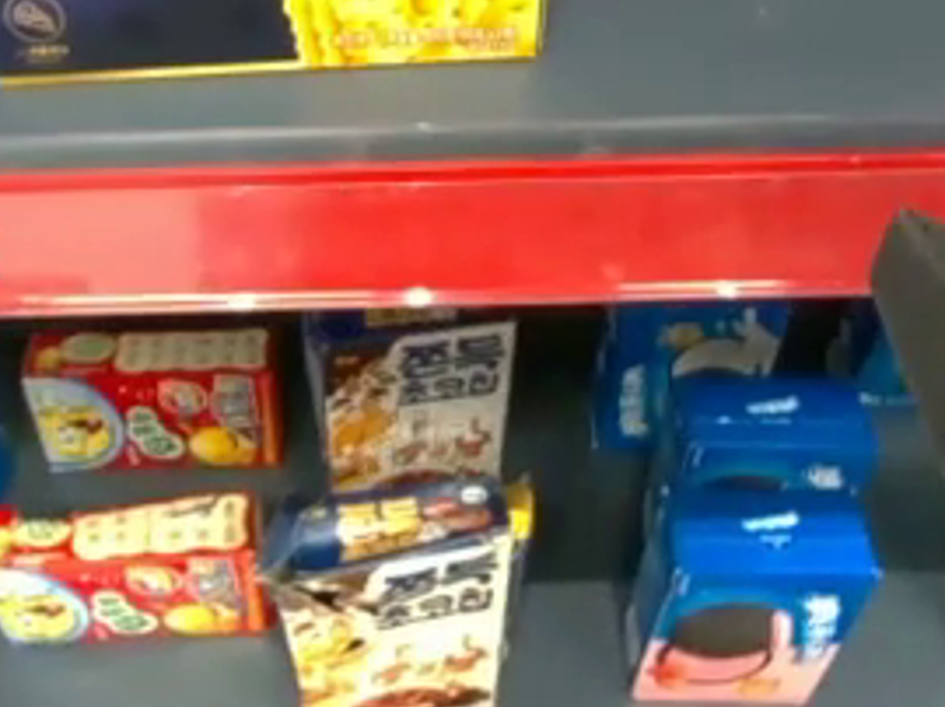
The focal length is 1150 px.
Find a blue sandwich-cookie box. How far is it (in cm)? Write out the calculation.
Position in the image: (754, 579)
Endpoints: (631, 598), (866, 598)
Size in pixels = 866 - 631 = 235 px
Physical size ≈ 11.1 cm
Depth = focal length * physical size / size in pixels = 1150 * 11.1 / 235 = 54.3 cm
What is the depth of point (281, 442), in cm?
68.2
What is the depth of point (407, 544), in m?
0.508
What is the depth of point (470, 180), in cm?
29.5
